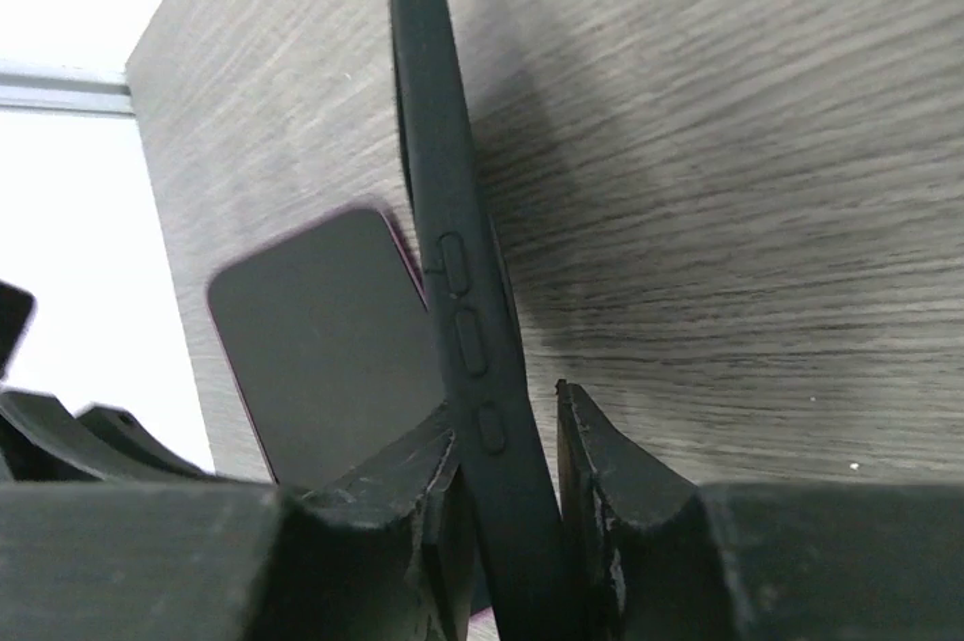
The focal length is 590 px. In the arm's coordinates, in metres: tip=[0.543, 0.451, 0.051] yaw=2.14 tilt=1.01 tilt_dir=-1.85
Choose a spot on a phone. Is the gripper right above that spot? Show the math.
Phone: pixel (322, 322)
Where the gripper would land: (576, 378)
Offset right in the picture ≈ -0.145 m
Offset up in the picture ≈ -0.004 m
Picture right, in the arm's axes = (cos(yaw), sin(yaw)) = (cos(2.14), sin(2.14)) = (-0.539, 0.842)
Picture up, in the arm's axes = (-sin(yaw), cos(yaw)) = (-0.842, -0.539)
Move = offset right * picture right + offset up * picture up = -0.145 * (-0.539, 0.842) + (-0.004) * (-0.842, -0.539) = (0.082, -0.120) m
Goal = tip + move = (0.543, 0.451) + (0.082, -0.120) = (0.625, 0.331) m
Distance to move = sqrt(0.082^2 + (-0.120)^2) = 0.145 m
Lined up (within 0.02 m)? 0.145 >= 0.02, so no
